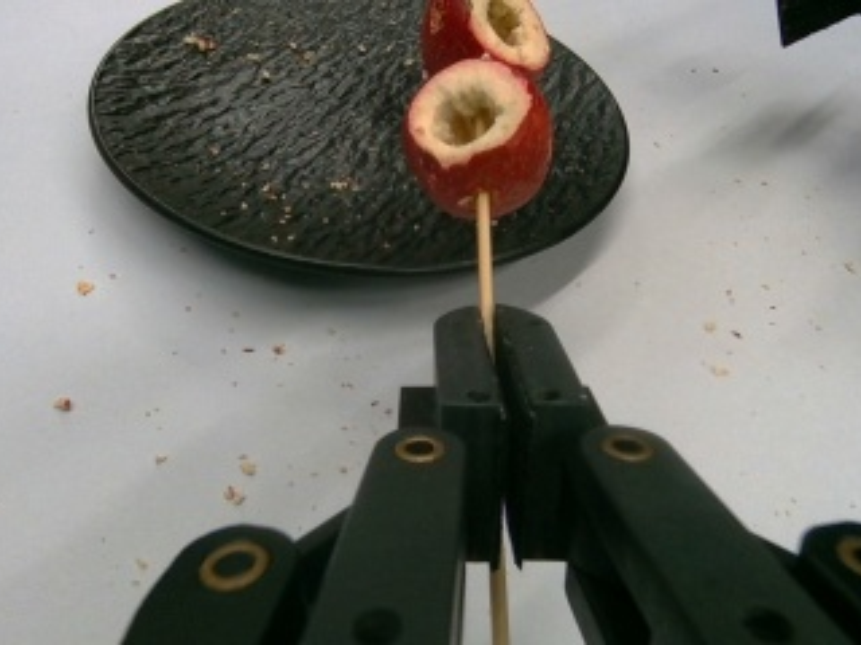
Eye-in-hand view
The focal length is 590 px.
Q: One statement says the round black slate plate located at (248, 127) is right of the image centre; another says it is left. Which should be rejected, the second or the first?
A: the first
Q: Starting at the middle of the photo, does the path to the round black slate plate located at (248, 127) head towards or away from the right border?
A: away from
